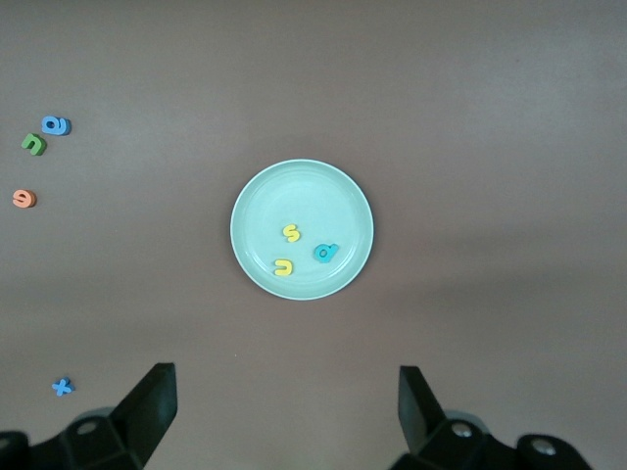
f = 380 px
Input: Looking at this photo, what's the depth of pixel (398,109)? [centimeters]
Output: I'd estimate 52.2 cm.
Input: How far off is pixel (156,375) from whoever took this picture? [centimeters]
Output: 13.3 cm, roughly.
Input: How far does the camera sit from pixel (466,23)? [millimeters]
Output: 503 mm, roughly.
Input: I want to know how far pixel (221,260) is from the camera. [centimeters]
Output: 56.0 cm, roughly.
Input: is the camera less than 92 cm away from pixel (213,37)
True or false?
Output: true
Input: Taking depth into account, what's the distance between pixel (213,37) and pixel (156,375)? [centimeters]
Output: Approximately 49.7 cm.
